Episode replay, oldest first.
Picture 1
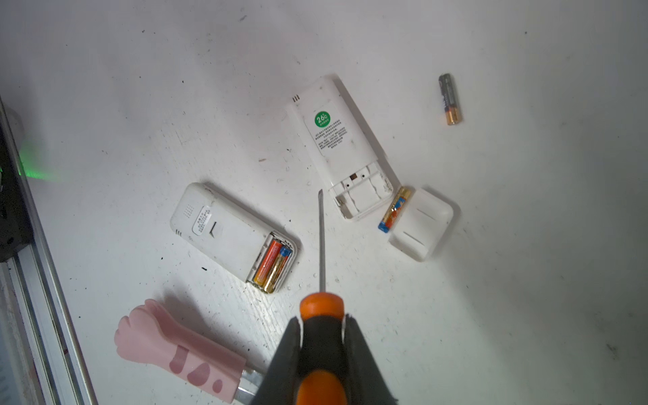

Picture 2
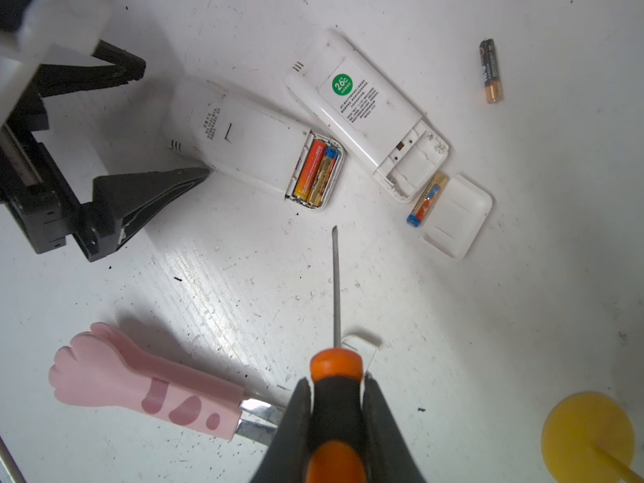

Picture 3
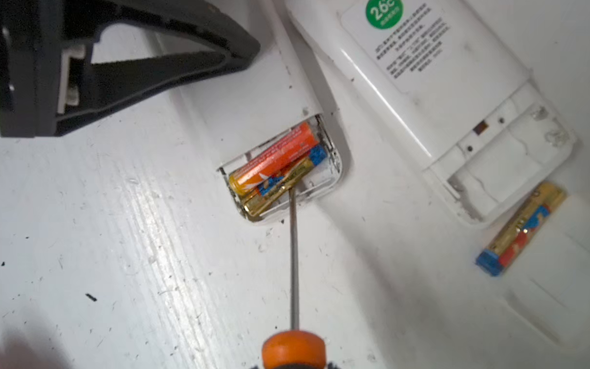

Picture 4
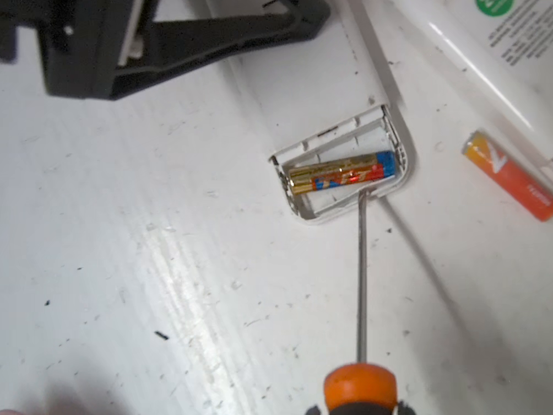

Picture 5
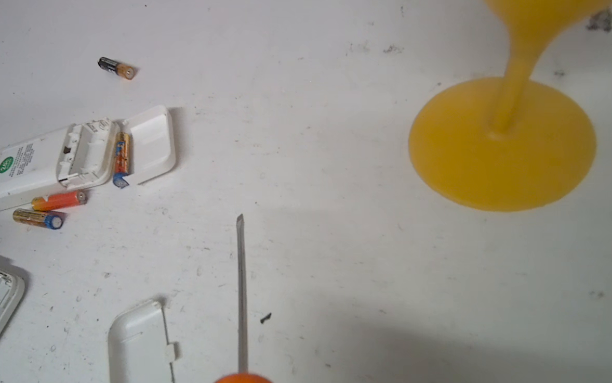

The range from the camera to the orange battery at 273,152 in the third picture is 140 millimetres.
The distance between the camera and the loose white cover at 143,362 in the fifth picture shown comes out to 160 millimetres.
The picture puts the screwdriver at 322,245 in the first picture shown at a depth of 222 millimetres.
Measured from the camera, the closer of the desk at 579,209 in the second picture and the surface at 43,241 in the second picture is the surface at 43,241 in the second picture.
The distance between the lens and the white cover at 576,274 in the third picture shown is 134 millimetres.
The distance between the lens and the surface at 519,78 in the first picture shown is 204 millimetres.
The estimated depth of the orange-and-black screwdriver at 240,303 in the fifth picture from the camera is 159 millimetres.
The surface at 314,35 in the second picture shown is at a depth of 213 millimetres.
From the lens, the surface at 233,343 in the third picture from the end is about 153 millimetres away.
